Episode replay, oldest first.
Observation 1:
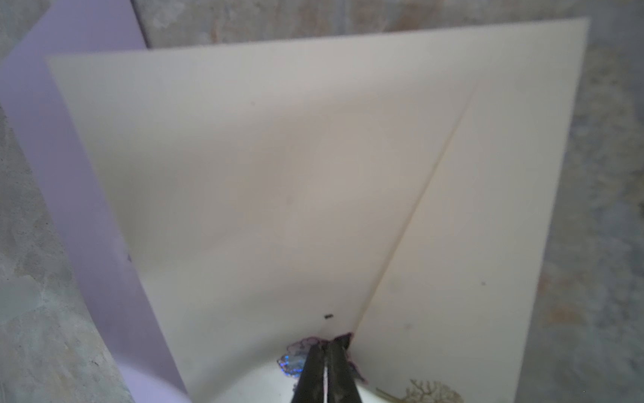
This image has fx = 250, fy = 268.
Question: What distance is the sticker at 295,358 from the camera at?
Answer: about 10.5 cm

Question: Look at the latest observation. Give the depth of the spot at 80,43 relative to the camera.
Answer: about 11.8 cm

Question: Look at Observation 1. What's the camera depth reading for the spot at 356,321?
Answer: about 9.0 cm

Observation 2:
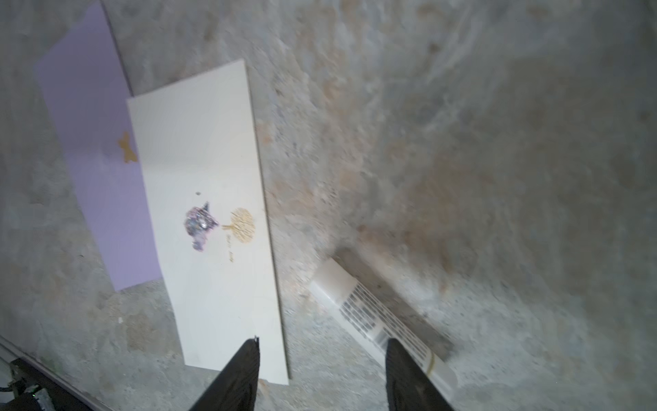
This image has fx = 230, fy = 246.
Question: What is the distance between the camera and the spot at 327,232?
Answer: about 15.1 cm

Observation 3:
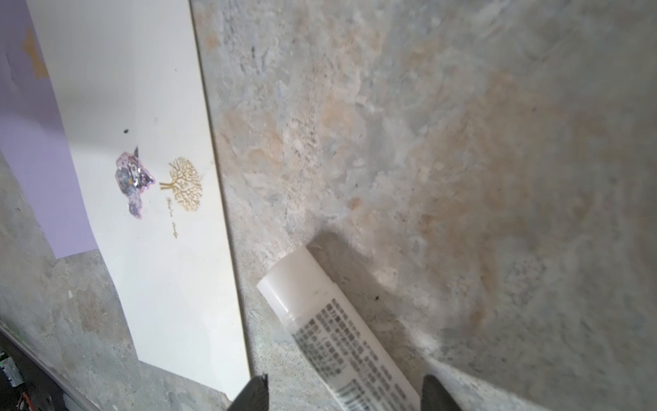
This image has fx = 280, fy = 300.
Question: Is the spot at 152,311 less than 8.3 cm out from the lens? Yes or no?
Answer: no

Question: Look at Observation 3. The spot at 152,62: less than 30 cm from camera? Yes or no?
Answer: yes

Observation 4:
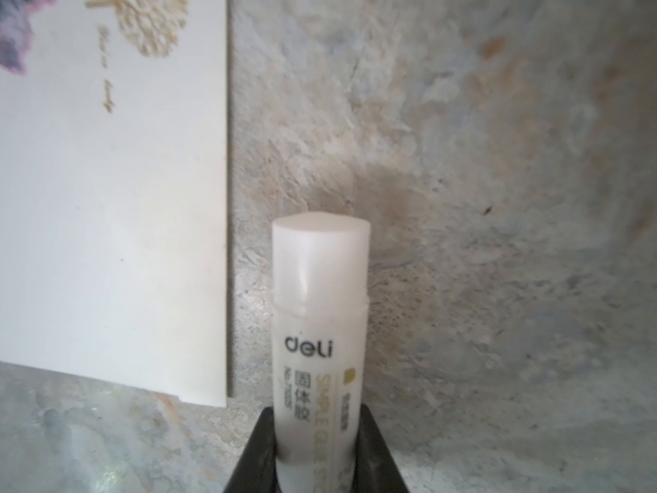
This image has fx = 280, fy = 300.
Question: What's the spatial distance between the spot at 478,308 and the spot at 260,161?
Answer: about 7.6 cm

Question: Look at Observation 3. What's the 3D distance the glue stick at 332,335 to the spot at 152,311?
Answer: about 14.4 cm

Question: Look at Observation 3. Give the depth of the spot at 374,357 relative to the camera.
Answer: about 9.6 cm

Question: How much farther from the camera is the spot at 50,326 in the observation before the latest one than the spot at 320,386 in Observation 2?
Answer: 12.4 cm

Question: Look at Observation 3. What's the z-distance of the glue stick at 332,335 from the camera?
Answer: about 9.5 cm

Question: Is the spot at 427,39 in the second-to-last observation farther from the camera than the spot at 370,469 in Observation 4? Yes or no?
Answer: yes

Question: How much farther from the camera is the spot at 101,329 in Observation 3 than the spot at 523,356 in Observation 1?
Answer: 16.6 cm

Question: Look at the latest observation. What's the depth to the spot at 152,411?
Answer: about 10.7 cm

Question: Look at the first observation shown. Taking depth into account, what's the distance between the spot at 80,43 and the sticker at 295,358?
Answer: about 16.3 cm

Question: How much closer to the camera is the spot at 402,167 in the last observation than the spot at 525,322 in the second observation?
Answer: 3.9 cm

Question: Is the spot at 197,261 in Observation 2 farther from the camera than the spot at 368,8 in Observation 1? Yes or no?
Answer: yes

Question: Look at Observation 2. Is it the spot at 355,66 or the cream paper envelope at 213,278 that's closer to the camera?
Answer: the spot at 355,66

